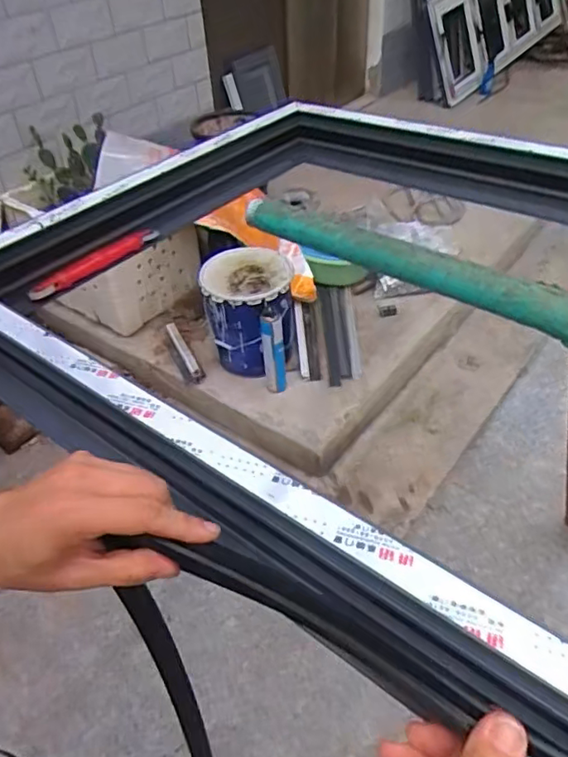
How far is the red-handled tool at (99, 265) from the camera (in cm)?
73.6
